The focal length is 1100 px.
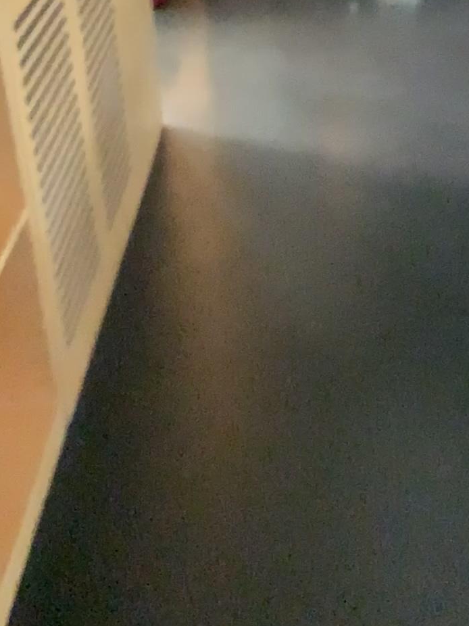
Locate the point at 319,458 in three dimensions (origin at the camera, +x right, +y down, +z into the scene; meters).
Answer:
(0.18, 0.30, 2.32)

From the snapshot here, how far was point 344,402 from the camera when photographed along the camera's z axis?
247 cm

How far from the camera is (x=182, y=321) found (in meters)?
2.78

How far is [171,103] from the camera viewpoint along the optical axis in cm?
397

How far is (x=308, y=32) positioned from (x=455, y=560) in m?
3.01

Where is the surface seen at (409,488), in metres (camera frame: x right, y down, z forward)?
(0.35, 0.35, 2.22)

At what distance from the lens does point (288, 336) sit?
8.86 ft

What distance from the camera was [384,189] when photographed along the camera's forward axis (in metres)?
3.33

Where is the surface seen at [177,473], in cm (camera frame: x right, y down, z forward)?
(-12, 33, 231)

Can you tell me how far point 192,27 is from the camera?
184 inches

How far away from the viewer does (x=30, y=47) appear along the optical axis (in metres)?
2.17

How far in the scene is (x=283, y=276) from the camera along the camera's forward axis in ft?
9.63

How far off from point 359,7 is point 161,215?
2.09 m

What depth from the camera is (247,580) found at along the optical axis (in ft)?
6.74
